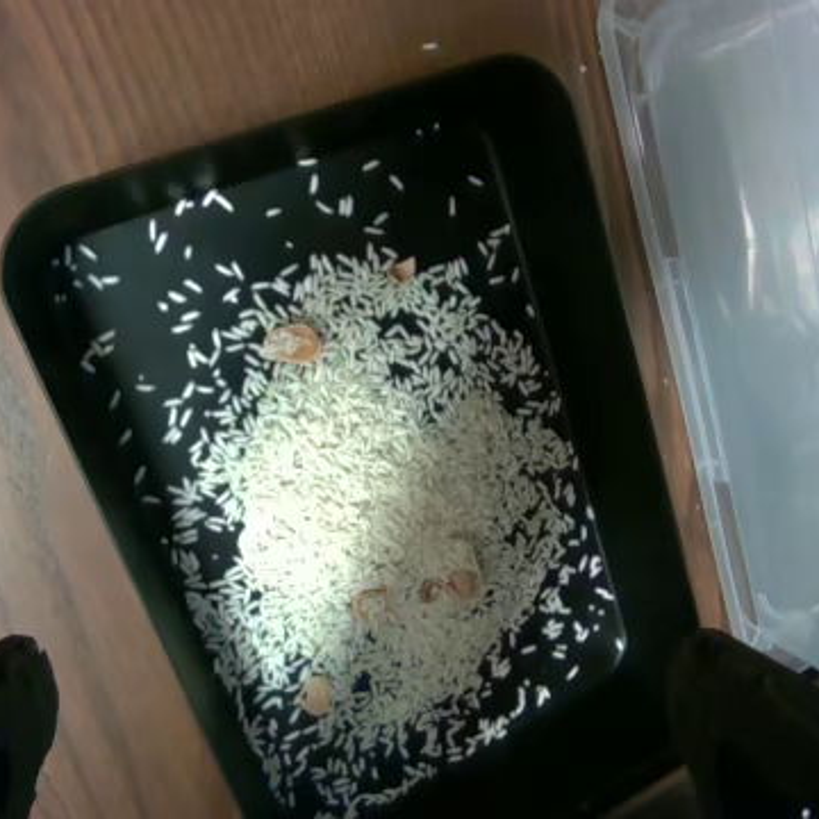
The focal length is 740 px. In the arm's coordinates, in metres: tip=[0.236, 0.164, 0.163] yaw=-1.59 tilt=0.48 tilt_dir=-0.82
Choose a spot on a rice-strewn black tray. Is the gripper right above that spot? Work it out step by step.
Rice-strewn black tray: pixel (469, 135)
Where the gripper would land: (179, 443)
Gap right in the image ~ 0.109 m
Gap up in the image ~ 0.112 m
Image right, in the arm's axes = (cos(yaw), sin(yaw)) = (cos(-1.59), sin(-1.59)) = (-0.019, -1.000)
Image up, in the arm's axes = (-sin(yaw), cos(yaw)) = (1.000, -0.019)
Move = gap right * image right + gap up * image up = 0.109 * (-0.019, -1.000) + 0.112 * (1.000, -0.019) = (0.110, -0.111) m
Target = tip + move = (0.236, 0.164) + (0.110, -0.111) = (0.346, 0.053) m
Length of the move = sqrt(0.110**2 + (-0.111)**2) = 0.156 m
Lined up (within 0.02 m)? 0.156 >= 0.02, so no
